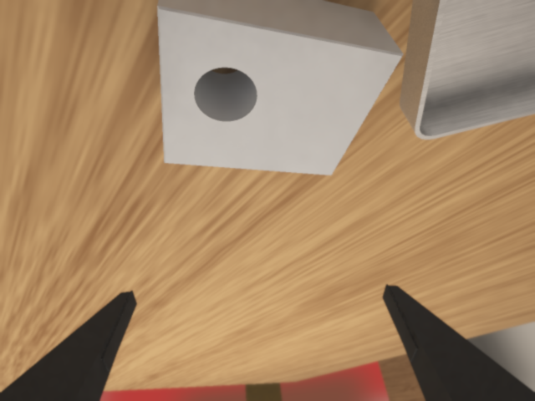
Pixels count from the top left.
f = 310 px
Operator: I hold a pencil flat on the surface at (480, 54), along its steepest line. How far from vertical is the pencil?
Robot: 90 deg
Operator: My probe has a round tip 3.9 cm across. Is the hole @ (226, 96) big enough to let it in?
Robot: No
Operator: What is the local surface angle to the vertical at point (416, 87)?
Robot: 0 deg
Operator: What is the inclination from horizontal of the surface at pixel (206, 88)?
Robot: 90 deg
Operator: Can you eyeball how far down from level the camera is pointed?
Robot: 36 deg
